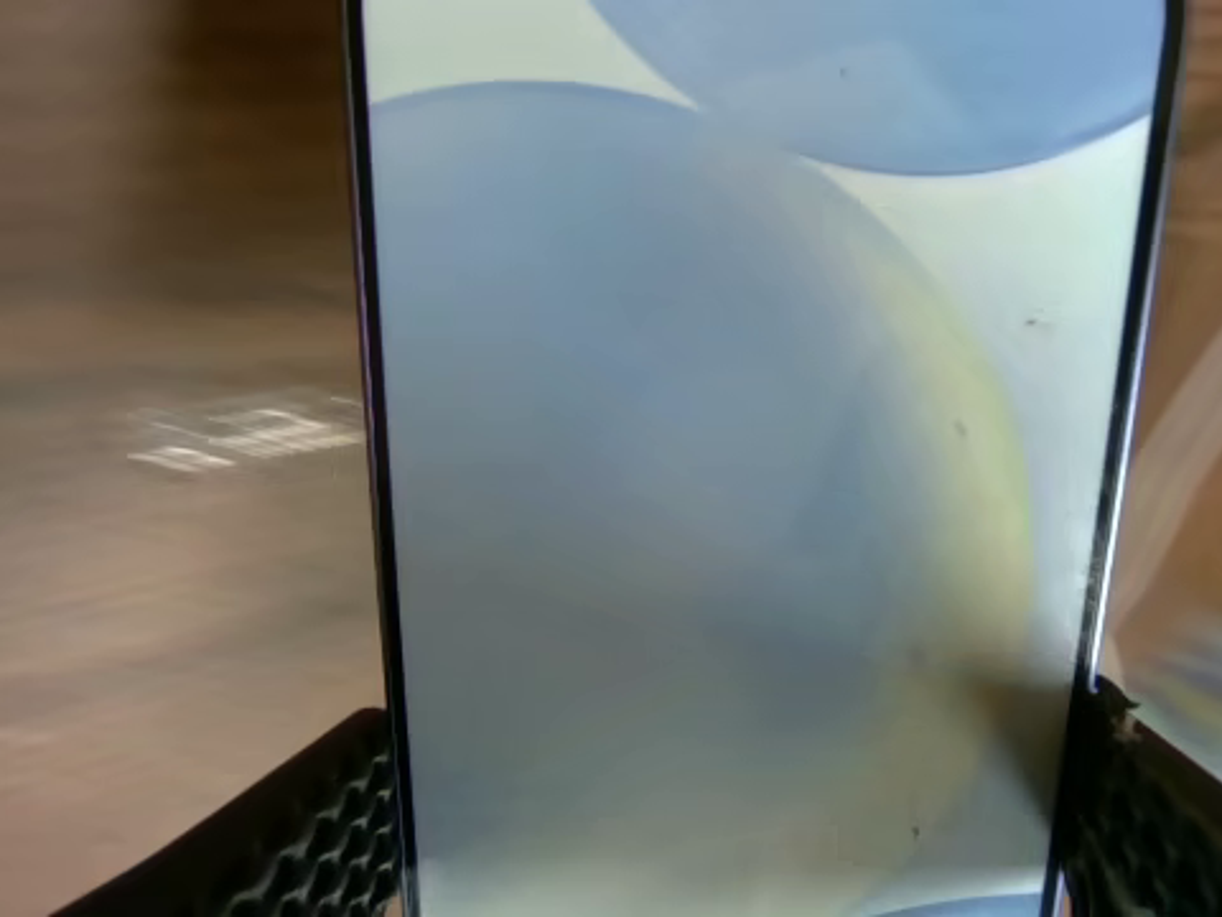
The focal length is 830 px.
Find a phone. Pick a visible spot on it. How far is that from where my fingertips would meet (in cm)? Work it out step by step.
Where the fingertips would meet: pixel (691, 753), depth ≈ 9.5 cm
Phone: pixel (757, 225), depth ≈ 7.6 cm
Ahead = object depth − fingertip depth = 7.6 − 9.5 = -1.9 cm
Right of the fingertips ≈ 0.6 cm
Down from the fingertips ≈ -5.5 cm
Distance = √(ahead² + right² + down²) = √((-1.9)² + 0.6² + (-5.5)²) = 5.8 cm
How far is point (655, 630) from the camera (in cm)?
8.4
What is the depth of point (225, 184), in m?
0.121
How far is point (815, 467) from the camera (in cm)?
8.1
